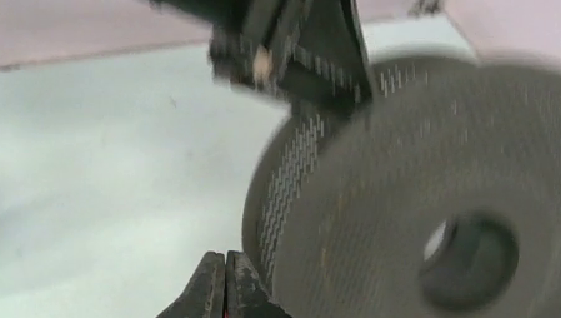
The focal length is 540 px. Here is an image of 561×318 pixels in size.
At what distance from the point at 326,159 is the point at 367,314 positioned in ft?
0.270

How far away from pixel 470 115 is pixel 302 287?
0.336ft

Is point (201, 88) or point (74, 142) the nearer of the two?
point (74, 142)

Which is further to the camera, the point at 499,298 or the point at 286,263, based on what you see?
the point at 499,298

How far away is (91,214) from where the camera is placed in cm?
51.4

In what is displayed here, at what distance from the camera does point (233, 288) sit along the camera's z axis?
4.33 inches

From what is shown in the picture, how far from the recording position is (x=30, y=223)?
0.493 m

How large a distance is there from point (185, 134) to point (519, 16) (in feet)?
1.617

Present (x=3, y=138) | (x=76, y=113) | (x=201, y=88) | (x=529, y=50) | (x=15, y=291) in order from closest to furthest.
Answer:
(x=15, y=291) < (x=3, y=138) < (x=76, y=113) < (x=201, y=88) < (x=529, y=50)

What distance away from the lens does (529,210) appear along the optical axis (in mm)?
266

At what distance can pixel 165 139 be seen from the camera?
59.3 cm

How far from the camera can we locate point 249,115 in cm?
64.3

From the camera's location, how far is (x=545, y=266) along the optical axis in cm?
28.1

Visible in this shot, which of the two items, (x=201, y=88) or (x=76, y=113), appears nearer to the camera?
(x=76, y=113)

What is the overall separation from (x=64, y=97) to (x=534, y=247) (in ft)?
1.656

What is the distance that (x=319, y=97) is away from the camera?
273 millimetres

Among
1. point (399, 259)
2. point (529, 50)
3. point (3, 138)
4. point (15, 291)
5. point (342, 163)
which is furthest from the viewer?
point (529, 50)

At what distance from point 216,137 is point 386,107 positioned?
0.400 meters

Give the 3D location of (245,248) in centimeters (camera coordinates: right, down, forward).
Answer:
(-1.7, 4.3, 25.4)

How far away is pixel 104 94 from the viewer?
0.613 m

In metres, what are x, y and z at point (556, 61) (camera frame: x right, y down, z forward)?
(0.353, -0.123, 0.740)

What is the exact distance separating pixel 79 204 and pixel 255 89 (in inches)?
12.94

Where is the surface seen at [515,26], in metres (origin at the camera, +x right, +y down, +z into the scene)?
(0.320, -0.180, 0.788)
